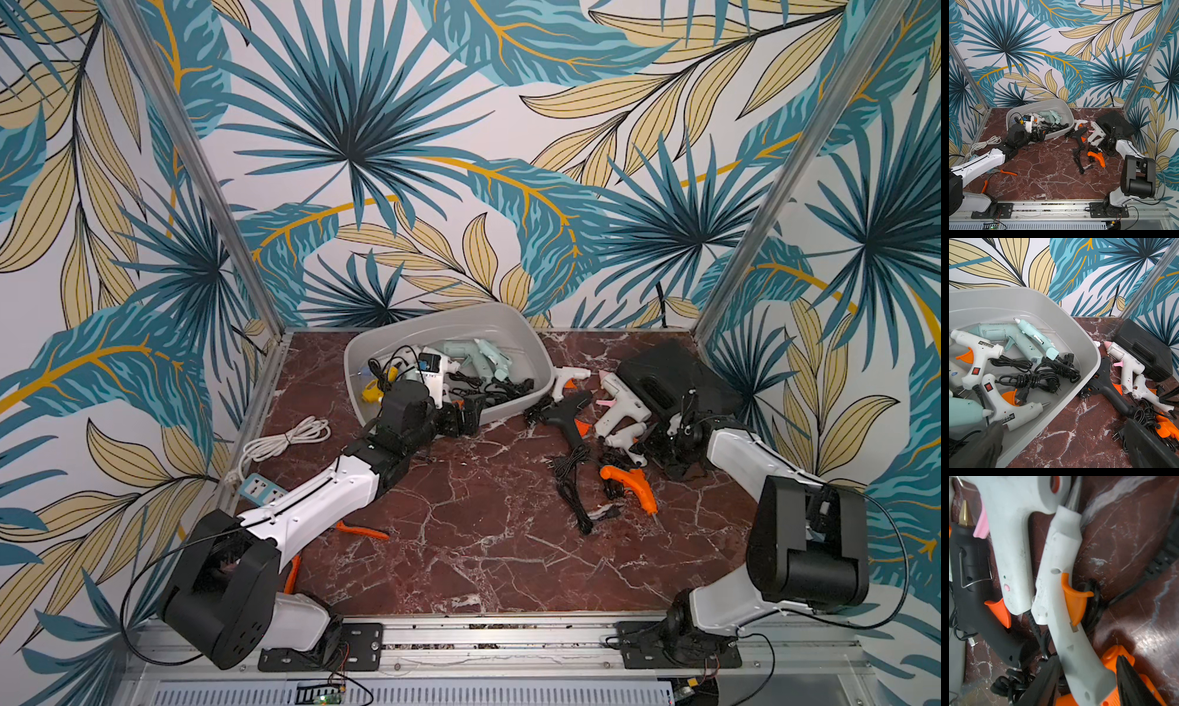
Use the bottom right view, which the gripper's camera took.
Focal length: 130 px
Operator: What's nearer the camera in this picture, the black glue gun near <972, 587> or the orange glue gun near <1113, 653>? Tell me briefly.
Robot: Going with the orange glue gun.
Operator: Which of these is closer to the viewer: the point at <1155, 499> or the point at <1158, 653>? Tell me briefly.
Robot: That would be the point at <1155, 499>.
Operator: What depth would a depth sensor at the camera report for the point at <1107, 496>? Tell me briefly.
Robot: 9.4 centimeters, roughly.
Operator: What is the true 3D distance from the orange glue gun near <1113, 653> to the point at <1155, 499>? Tell me briefly.
Robot: Somewhere around 11.6 centimeters.
Operator: I need the actual distance from the black glue gun near <972, 587> to the point at <1001, 694>, not the on-screen one. Tell me briefly.
Robot: Roughly 12.8 centimeters.
